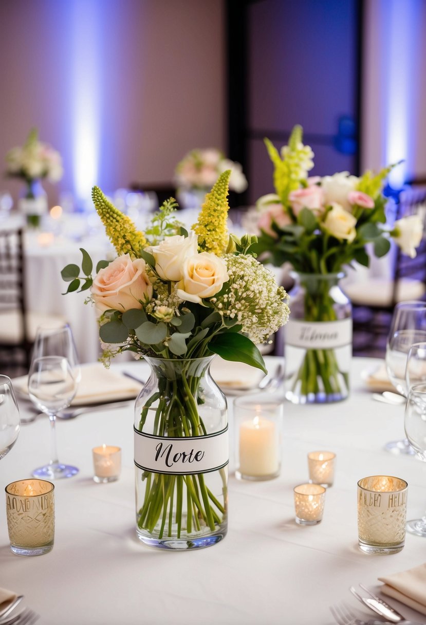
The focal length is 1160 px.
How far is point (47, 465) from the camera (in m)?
1.415
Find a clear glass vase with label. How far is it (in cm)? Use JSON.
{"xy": [181, 457], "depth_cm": 120.2}
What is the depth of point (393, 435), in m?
1.516
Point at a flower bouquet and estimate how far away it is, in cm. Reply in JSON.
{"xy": [180, 345], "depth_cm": 115.0}
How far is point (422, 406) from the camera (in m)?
1.221
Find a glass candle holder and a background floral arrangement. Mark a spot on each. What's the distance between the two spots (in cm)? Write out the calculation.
Glass candle holder: at (258, 436), depth ≈ 137.6 cm
Background floral arrangement: at (327, 214), depth ≈ 160.5 cm
Difference across the image ≈ 30.2 cm
Depth difference = 160.5 − 137.6 = 22.9 cm
Total distance = √(difference across the image² + depth difference²) = √(30.2² + 22.9²) = 37.9 cm
